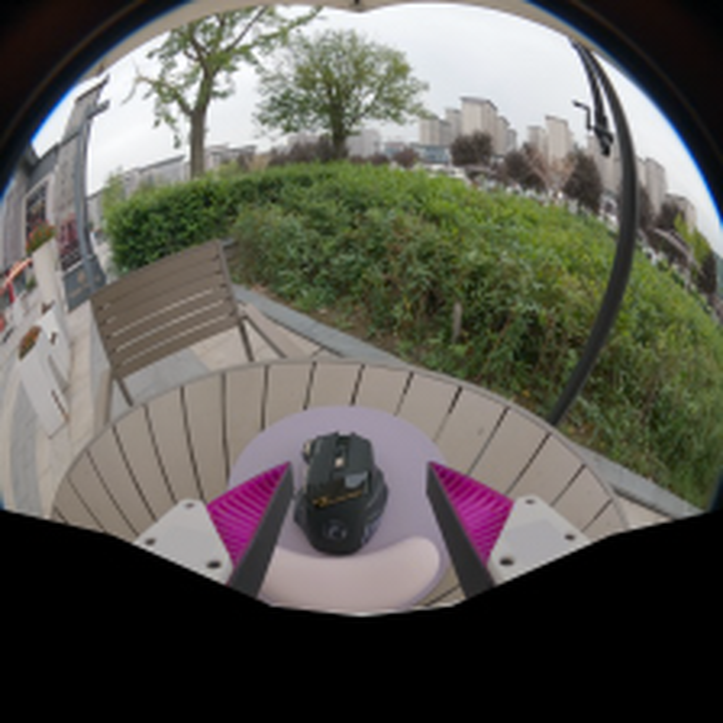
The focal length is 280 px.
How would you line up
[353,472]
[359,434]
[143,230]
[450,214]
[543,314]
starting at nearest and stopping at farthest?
[353,472] < [359,434] < [543,314] < [450,214] < [143,230]

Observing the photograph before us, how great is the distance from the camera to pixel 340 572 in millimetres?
173

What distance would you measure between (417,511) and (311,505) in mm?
104

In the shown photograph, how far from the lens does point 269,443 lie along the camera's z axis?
0.300 m

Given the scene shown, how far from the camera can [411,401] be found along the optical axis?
0.362 m

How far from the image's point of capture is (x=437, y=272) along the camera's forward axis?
5.131ft

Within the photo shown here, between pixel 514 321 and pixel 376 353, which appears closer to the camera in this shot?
pixel 514 321

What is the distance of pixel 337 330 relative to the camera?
1.830 metres

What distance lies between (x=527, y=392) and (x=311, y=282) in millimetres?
1737

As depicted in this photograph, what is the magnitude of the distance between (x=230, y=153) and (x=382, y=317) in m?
4.965

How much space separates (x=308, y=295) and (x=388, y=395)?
184.4 centimetres

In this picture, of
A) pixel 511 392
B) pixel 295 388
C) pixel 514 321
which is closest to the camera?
pixel 295 388

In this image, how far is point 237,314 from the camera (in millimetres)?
820

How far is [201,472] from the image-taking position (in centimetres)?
26.6

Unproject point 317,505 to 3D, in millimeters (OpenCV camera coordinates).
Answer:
(-36, 118, 208)

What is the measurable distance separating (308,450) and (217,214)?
337.5 cm

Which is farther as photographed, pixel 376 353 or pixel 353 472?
pixel 376 353

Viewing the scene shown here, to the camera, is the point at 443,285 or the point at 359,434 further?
the point at 443,285

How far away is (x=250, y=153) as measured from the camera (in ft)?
13.432

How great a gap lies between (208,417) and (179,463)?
78 millimetres

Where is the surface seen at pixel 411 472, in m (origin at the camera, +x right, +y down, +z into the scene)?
(0.052, 0.118, 0.277)

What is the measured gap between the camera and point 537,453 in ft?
0.933

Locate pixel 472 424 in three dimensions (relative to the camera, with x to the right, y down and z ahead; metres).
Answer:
(0.138, 0.080, 0.328)
